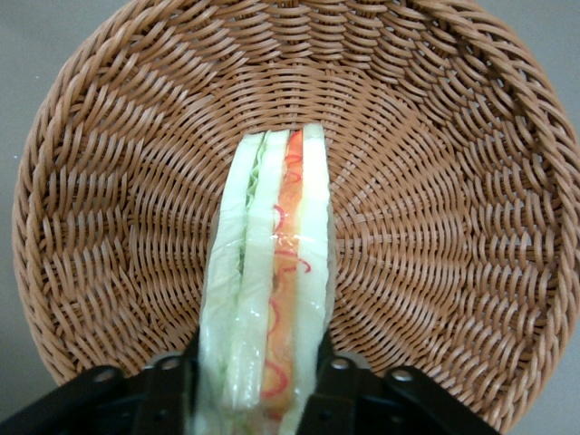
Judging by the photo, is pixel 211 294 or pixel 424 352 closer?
pixel 211 294

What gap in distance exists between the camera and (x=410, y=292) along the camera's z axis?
0.720 feet

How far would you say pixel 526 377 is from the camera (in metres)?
0.180

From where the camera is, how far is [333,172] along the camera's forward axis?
0.215 m

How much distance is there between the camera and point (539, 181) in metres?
0.178

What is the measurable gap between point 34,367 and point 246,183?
0.707 feet

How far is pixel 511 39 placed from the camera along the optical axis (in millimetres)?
163

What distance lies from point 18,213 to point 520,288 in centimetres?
26.9

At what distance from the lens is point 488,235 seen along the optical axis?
20.9 cm

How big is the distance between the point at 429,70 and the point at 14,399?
345 mm

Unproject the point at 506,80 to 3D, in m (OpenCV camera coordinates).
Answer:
(0.101, -0.067, 0.166)

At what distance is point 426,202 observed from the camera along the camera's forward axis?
0.212m

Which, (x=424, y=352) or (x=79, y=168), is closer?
(x=79, y=168)

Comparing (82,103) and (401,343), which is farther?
(401,343)

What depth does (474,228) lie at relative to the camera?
21.6cm

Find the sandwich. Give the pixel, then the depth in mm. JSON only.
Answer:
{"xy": [273, 263], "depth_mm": 141}

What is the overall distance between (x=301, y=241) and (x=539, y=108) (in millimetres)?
131

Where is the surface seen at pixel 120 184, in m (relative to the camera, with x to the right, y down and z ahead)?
(-0.106, -0.023, 0.215)
